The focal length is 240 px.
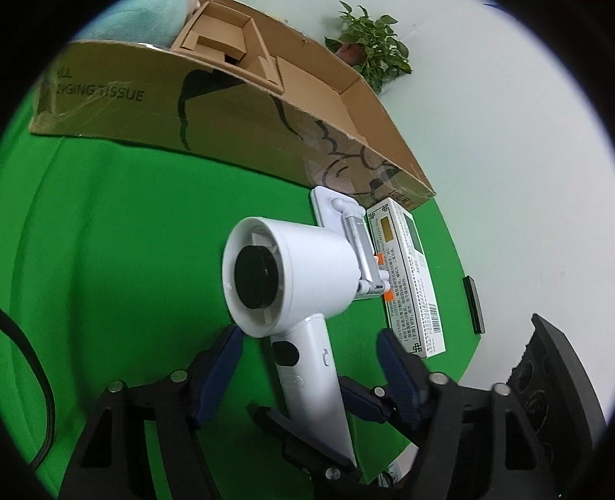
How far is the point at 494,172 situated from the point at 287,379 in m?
0.81

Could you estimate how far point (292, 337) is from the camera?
11.1 centimetres

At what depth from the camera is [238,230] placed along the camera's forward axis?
0.404ft

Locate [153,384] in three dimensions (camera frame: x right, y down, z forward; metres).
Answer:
(-0.056, 0.043, 0.063)

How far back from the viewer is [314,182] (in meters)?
0.20

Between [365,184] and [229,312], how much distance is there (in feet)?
0.57

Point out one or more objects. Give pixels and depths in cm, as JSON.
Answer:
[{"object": "green cloth", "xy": [127, 230], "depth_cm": 9.6}, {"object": "cardboard box", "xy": [230, 100], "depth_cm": 10.5}, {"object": "white hair dryer", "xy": [296, 269], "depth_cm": 10.3}]

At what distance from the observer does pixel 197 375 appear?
0.238 ft

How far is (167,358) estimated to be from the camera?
9.2cm

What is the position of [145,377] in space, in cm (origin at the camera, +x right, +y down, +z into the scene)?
(-7.5, 5.1, 8.1)

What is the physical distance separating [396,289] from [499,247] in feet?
1.91

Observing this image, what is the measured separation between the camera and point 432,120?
0.67 m

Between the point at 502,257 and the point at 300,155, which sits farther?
the point at 502,257

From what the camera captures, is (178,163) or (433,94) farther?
(433,94)

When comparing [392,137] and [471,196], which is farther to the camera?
[471,196]

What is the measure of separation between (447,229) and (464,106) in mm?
485

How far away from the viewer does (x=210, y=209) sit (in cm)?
13.6

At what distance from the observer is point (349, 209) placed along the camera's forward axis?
217 mm
